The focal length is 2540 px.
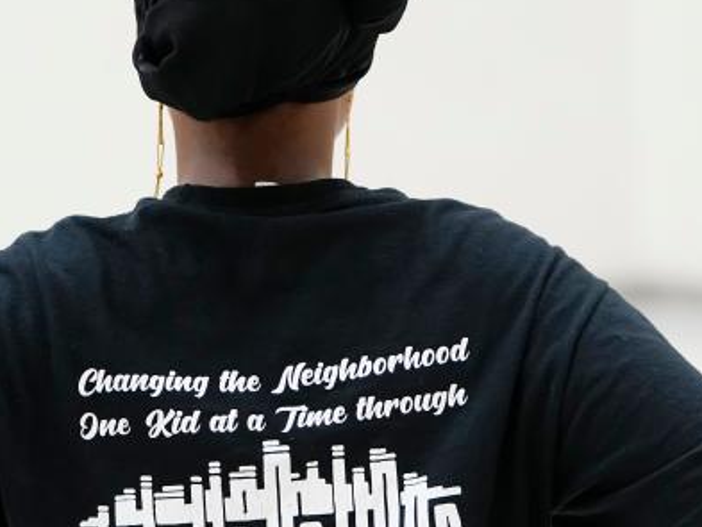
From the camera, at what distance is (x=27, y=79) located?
32.4 ft

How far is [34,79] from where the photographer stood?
9896 millimetres

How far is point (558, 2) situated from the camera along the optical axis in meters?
11.2

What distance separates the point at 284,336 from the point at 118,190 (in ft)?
27.3

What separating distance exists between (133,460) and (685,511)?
0.38 metres

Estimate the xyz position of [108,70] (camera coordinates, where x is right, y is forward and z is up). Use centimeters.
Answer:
(-95, 997, 76)

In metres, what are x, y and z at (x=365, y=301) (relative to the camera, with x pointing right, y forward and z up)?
(0.01, 1.78, -0.03)

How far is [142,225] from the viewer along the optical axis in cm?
182

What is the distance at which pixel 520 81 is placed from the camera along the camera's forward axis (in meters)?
11.1

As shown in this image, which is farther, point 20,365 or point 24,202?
point 24,202

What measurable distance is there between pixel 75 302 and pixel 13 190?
324 inches

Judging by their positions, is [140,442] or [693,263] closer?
[140,442]

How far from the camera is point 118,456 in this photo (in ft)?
5.83

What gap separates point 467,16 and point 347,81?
9196 mm

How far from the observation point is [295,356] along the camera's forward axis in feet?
5.79

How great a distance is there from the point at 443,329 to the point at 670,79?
9761mm

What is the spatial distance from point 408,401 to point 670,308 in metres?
9.62

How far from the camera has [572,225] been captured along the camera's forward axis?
11.5 meters

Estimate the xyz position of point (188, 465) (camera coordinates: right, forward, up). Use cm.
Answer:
(-11, 177, -14)

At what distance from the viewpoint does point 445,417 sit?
177 cm
